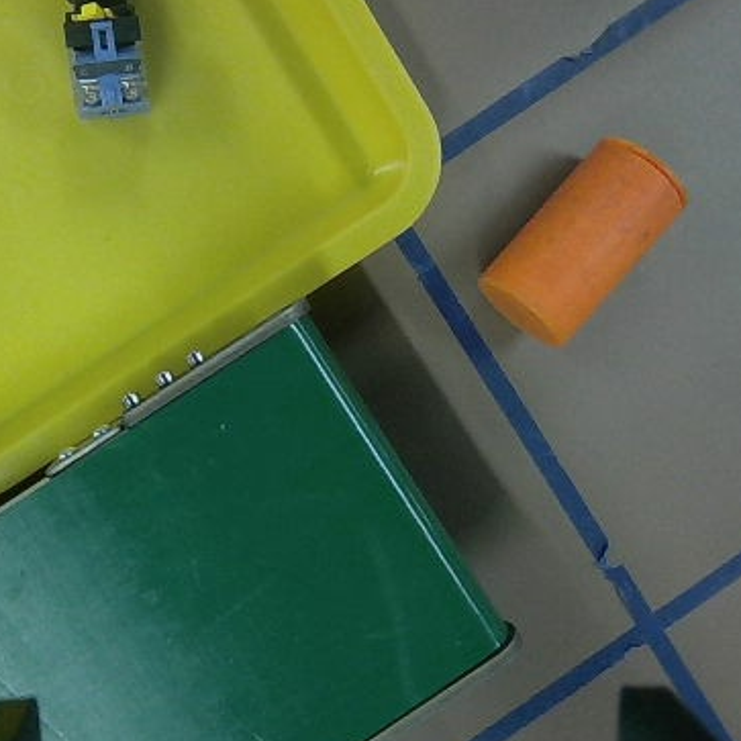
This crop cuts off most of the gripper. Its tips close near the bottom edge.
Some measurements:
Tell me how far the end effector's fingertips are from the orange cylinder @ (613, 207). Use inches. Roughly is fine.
11 in.
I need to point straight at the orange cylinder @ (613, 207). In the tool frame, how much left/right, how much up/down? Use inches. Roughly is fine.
Right by 5 in; up by 4 in.
